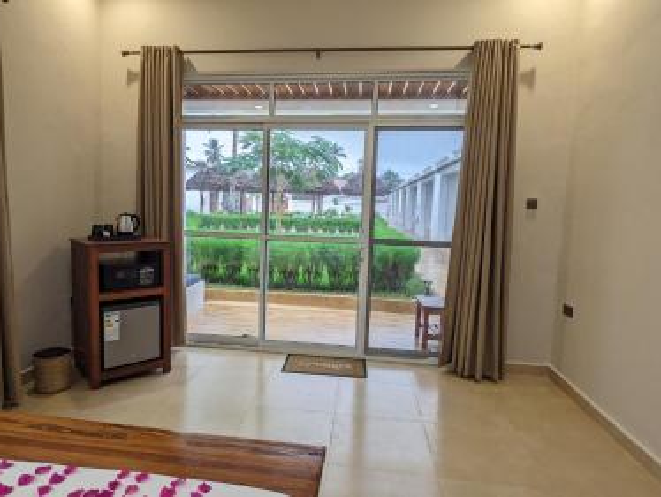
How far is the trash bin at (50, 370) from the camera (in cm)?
288.1
